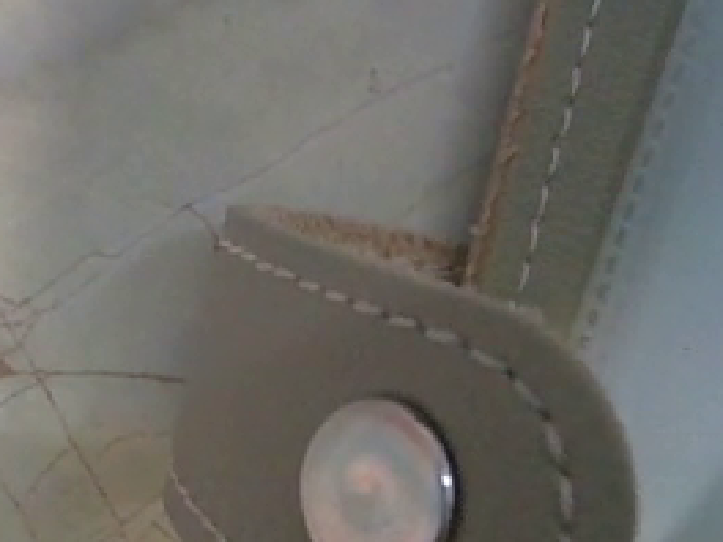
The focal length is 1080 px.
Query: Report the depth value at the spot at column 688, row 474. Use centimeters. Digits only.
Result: 8.8
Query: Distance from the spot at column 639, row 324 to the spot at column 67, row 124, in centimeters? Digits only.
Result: 4.6
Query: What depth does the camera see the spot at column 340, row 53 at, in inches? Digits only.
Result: 3.2
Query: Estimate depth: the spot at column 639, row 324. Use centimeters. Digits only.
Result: 8.5
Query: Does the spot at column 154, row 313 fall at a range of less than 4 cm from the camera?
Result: No.
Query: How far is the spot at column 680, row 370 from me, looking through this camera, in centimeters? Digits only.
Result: 8.6
